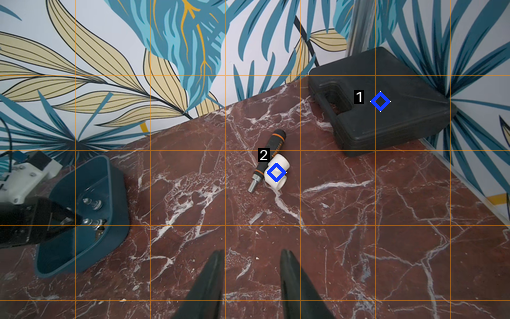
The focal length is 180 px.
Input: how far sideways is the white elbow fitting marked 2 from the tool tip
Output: Right: 2 inches.
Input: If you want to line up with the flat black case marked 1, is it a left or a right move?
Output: Right.
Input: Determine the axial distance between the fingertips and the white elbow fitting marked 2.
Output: Approximately 10 inches.
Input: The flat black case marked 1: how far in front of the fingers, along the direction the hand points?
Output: Approximately 12 inches.
